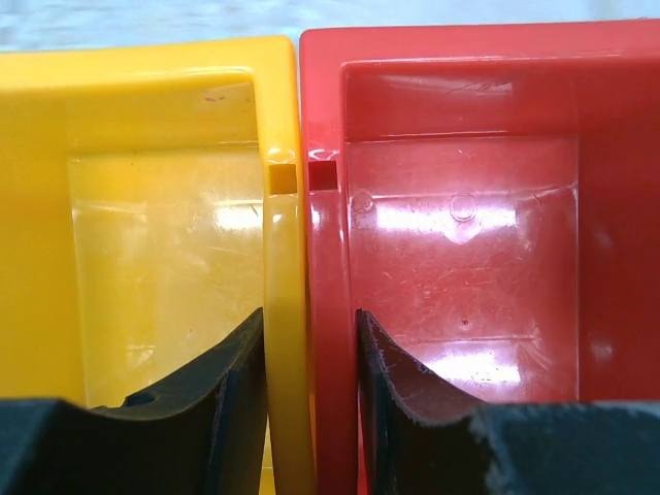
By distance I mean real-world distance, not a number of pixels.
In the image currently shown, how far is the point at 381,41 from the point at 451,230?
0.088m

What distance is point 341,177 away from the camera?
0.111m

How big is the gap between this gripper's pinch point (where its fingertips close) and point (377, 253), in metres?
0.043

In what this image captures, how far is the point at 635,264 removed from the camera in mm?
152

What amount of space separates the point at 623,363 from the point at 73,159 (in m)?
0.244

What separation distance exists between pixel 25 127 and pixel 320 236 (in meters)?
0.115

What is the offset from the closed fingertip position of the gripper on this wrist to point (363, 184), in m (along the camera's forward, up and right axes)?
(0.023, 0.053, 0.020)

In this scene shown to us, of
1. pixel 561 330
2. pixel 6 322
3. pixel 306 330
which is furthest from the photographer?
pixel 561 330

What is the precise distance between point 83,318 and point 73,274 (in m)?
0.020

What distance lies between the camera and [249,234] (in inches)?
6.81

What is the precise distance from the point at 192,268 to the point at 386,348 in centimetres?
10.5

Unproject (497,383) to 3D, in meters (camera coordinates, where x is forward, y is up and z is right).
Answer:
(0.176, -0.058, 0.071)

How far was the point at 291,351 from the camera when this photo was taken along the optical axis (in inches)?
4.17

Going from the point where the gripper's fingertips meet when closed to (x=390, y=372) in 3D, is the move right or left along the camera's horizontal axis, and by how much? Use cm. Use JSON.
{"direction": "right", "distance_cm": 2.0}

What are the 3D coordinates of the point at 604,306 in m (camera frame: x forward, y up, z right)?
(0.166, -0.023, 0.112)

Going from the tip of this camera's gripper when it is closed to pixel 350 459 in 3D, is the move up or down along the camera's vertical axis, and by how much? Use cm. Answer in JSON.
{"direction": "down", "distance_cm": 3.2}

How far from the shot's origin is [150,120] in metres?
0.138

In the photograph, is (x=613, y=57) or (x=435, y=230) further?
(x=435, y=230)

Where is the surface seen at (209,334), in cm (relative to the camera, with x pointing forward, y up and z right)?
(17.5, -3.6, -5.5)

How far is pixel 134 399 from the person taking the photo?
0.072 meters

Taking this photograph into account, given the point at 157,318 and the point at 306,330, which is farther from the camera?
the point at 157,318

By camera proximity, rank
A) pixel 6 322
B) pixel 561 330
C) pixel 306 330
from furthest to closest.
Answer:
pixel 561 330, pixel 6 322, pixel 306 330

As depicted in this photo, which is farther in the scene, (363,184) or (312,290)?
(363,184)

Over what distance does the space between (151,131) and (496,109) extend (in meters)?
0.127

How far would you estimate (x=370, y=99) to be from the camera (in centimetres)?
13.1

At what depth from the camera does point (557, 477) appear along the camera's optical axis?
0.030 m

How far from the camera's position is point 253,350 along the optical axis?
10.4 centimetres
